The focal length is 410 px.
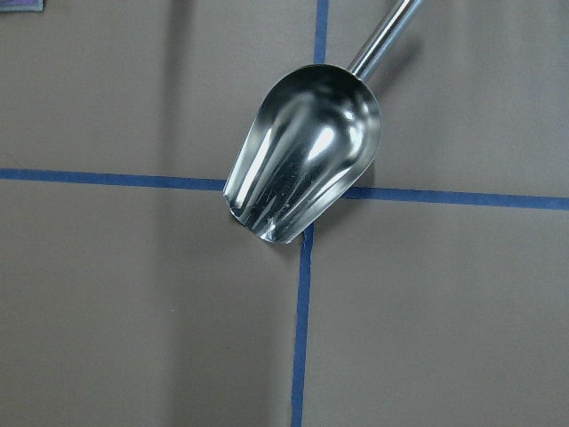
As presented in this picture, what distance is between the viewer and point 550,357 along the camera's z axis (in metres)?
0.33

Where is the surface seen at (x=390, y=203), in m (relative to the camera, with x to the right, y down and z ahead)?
(0.089, -0.008, 0.348)

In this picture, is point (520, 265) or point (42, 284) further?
point (42, 284)

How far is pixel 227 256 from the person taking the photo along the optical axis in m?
0.36

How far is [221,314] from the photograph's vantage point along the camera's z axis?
0.35 metres

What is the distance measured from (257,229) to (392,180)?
0.400 ft

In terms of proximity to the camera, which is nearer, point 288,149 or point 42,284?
point 288,149

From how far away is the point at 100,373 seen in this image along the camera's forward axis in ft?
1.17

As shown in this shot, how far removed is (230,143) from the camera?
0.36 m

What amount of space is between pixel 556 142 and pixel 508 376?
0.20 m

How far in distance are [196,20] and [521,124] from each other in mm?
297

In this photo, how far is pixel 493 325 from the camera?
0.34 metres

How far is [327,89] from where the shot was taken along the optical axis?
0.32 meters

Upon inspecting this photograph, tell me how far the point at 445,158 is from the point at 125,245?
287 mm

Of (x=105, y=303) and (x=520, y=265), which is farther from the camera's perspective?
(x=105, y=303)

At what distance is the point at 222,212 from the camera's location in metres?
0.36

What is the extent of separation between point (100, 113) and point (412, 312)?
0.32 m

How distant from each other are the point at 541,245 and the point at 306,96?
0.23m

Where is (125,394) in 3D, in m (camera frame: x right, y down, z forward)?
(-0.138, 0.157, 0.354)

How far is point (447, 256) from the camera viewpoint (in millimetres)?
342

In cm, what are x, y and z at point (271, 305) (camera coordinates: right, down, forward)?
(-1.2, 8.0, 35.1)
